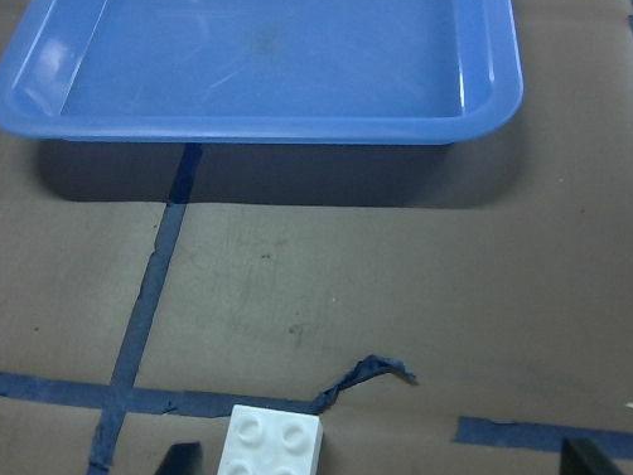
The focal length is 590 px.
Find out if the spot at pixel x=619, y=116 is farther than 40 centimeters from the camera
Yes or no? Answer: No.
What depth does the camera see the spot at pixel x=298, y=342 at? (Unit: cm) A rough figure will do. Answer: I'd estimate 24 centimeters.
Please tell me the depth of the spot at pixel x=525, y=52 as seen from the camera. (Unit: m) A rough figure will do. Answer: Roughly 0.33 meters from the viewpoint.
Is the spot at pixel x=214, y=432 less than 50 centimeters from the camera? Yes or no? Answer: Yes.
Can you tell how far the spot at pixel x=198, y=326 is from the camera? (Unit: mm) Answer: Approximately 252 millimeters.
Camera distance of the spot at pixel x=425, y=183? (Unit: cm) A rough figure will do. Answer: 28 centimeters, roughly.
